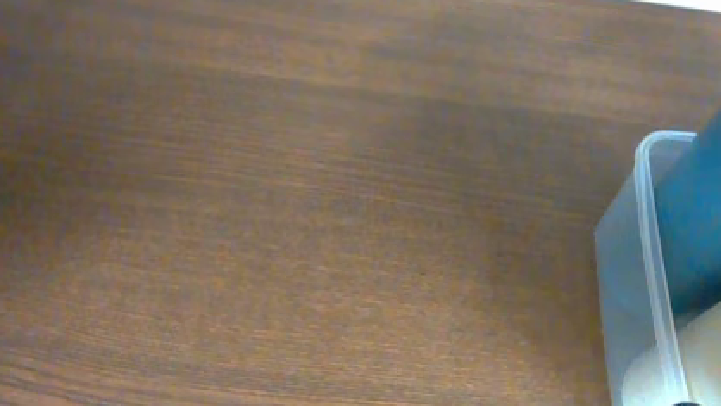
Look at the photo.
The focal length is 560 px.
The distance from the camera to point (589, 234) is 39.5 centimeters.
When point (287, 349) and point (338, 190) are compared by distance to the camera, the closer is point (287, 349).
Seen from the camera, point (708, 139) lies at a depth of 26.3 centimeters.
